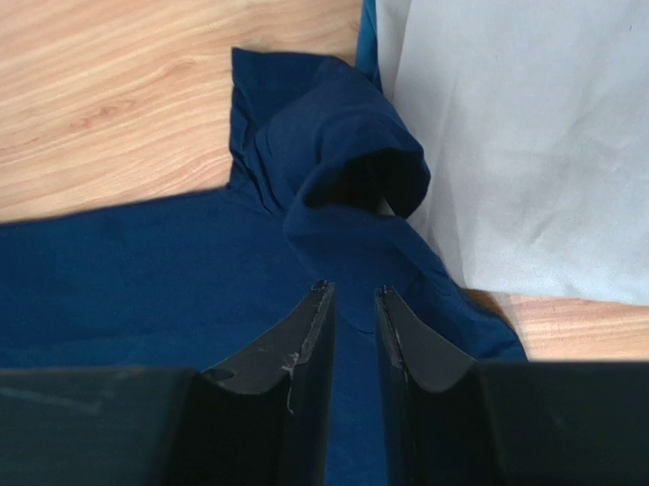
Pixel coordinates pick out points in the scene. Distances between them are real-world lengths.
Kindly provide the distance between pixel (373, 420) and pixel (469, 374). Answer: 301 mm
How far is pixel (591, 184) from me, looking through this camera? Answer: 184 mm
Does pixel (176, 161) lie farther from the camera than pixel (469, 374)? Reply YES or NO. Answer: YES
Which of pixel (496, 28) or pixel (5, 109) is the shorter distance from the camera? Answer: pixel (496, 28)
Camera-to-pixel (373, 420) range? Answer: 312 mm
